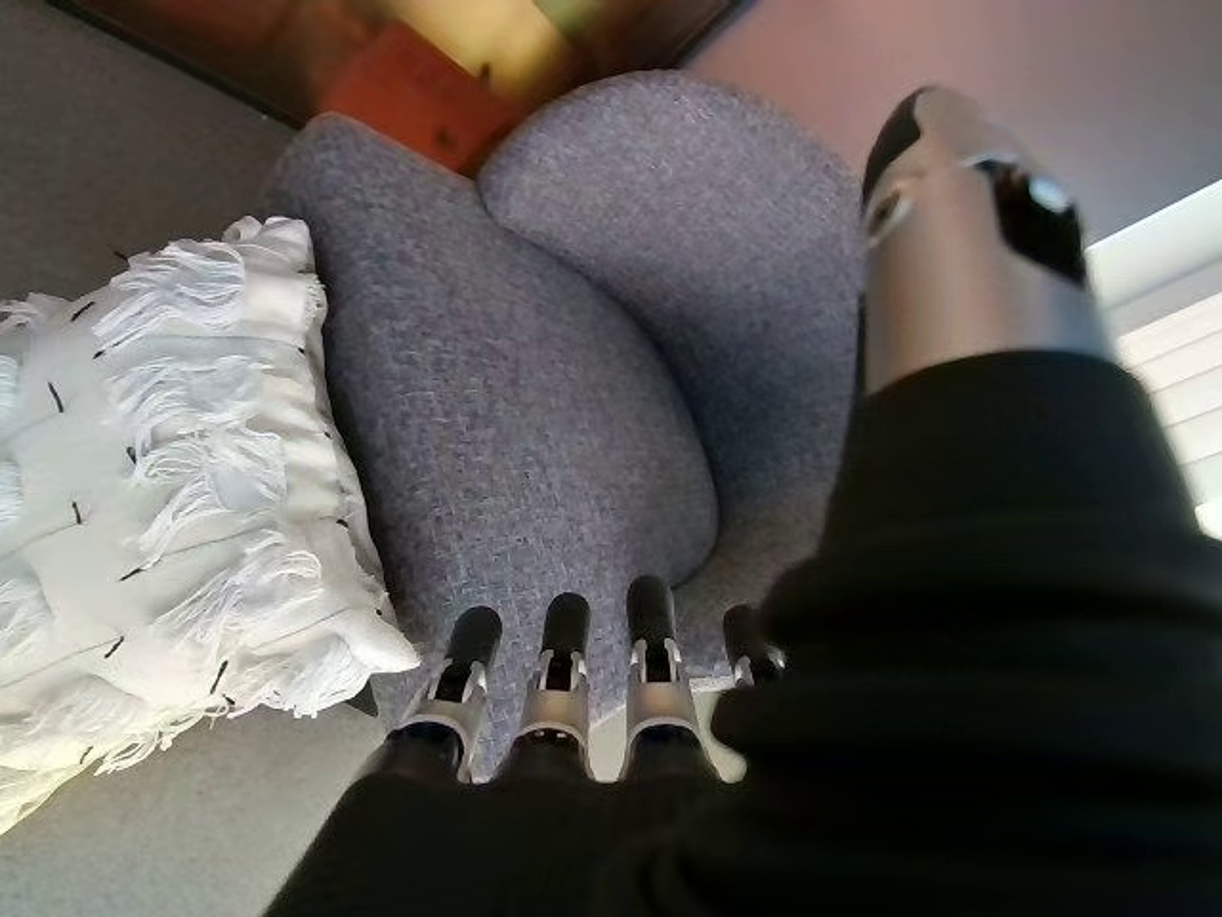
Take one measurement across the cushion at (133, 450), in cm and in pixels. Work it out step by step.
Physical span: about 31.2 cm
Opposite edges: (92, 292), (203, 719)
Span in the image = sqrt((203 - 92)^2 + (719 - 292)^2) = 441 px
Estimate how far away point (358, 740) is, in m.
0.694
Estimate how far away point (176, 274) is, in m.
0.412
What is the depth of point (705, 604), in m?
0.589
